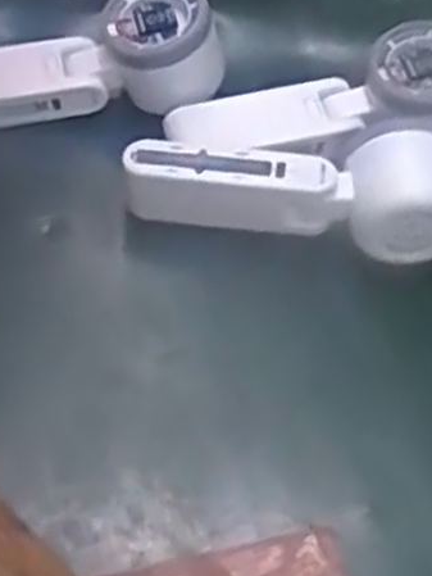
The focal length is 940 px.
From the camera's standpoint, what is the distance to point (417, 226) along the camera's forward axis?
0.445 metres

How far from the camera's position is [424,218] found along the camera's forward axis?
17.38 inches

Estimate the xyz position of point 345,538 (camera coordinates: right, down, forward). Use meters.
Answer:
(0.054, 0.103, 0.397)

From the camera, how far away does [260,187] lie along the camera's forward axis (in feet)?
1.458

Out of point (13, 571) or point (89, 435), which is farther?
point (89, 435)

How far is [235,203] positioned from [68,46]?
0.128 m

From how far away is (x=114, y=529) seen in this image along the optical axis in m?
0.396

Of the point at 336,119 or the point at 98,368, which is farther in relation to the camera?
the point at 336,119

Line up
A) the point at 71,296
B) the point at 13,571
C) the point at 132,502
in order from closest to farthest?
the point at 13,571, the point at 132,502, the point at 71,296

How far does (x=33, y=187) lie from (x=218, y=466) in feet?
0.548

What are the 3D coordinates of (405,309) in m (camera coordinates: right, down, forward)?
(0.091, 0.010, 0.452)

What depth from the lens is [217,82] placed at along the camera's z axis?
494mm

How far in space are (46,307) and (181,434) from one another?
90 mm

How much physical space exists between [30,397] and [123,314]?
0.055m

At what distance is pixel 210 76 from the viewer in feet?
1.604

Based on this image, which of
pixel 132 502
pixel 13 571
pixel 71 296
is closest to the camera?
pixel 13 571

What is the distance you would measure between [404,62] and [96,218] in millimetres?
177

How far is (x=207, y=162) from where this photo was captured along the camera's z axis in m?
0.453

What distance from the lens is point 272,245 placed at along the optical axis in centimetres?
46.0

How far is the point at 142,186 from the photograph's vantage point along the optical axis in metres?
0.458

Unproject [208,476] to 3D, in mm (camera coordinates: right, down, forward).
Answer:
(-3, 80, 410)

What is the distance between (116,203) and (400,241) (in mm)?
140

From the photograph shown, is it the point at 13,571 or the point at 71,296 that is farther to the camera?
the point at 71,296
